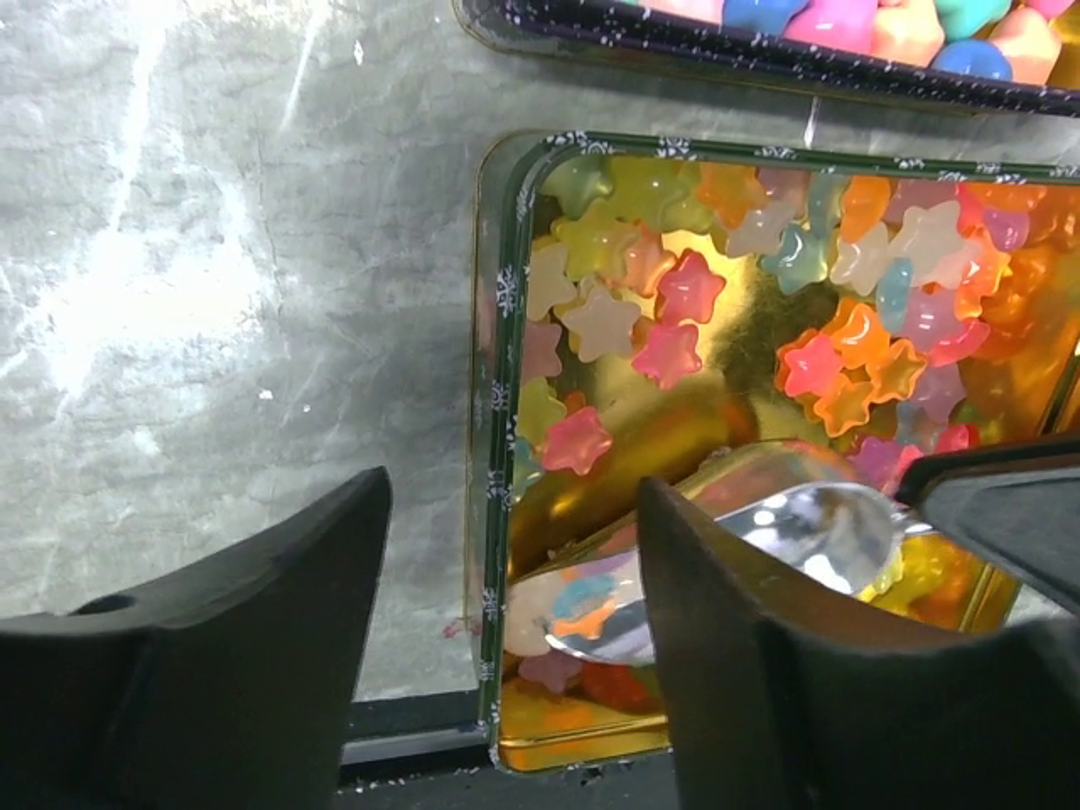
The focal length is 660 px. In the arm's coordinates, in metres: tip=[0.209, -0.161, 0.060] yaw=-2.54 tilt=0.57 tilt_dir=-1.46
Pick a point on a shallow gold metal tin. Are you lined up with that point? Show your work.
Shallow gold metal tin: pixel (729, 405)
Where the gripper would land: (504, 473)
Gap right in the picture: about 0.081 m
Gap up in the picture: about -0.004 m
Picture right, in the arm's axes = (cos(yaw), sin(yaw)) = (cos(-2.54), sin(-2.54)) = (-0.824, -0.566)
Picture up, in the arm's axes = (-sin(yaw), cos(yaw)) = (0.566, -0.824)
Move = gap right * picture right + gap up * picture up = 0.081 * (-0.824, -0.566) + (-0.004) * (0.566, -0.824) = (-0.069, -0.043) m
Goal = tip + move = (0.209, -0.161) + (-0.069, -0.043) = (0.140, -0.204) m
Length of the move = sqrt((-0.069)^2 + (-0.043)^2) = 0.081 m
Lined up (within 0.02 m)? 0.081 >= 0.02, so no
